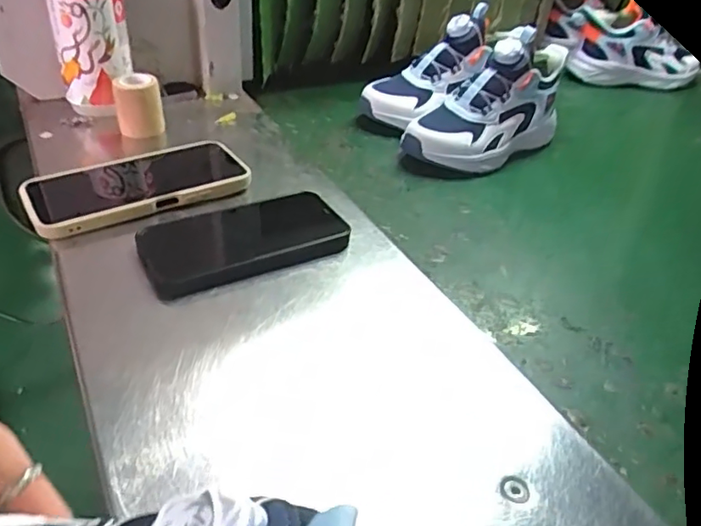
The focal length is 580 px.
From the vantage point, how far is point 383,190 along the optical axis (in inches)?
22.91

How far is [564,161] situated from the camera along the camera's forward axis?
2.245 feet

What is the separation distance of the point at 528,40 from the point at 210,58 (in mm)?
358

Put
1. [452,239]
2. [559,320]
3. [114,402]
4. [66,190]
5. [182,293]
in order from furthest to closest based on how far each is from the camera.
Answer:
1. [66,190]
2. [452,239]
3. [559,320]
4. [182,293]
5. [114,402]

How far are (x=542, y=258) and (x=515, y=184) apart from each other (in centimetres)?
15.2

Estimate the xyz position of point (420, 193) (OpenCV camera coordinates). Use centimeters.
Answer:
(7.0, -6.9, 58.3)

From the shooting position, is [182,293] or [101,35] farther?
[101,35]

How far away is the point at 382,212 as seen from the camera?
0.550m

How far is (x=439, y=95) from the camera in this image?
69.7 centimetres

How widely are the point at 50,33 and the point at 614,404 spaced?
22.58 inches

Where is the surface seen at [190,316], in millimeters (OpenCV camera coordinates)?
(-105, 35, 382)

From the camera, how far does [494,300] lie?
0.454 m

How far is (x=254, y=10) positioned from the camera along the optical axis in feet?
2.134

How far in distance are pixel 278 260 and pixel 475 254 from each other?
0.183 metres

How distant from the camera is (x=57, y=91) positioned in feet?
1.927

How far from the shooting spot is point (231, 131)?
60.5cm

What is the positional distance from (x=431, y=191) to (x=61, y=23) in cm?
38.4

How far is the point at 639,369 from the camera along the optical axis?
0.407 meters

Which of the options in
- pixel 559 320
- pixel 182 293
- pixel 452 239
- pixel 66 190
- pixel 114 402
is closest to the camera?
pixel 114 402

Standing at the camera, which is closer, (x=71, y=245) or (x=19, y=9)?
(x=71, y=245)

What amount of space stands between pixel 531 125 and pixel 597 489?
0.471 metres

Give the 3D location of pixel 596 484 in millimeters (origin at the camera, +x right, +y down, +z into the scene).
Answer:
(125, 113, 295)

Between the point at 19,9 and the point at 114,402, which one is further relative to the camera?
the point at 19,9
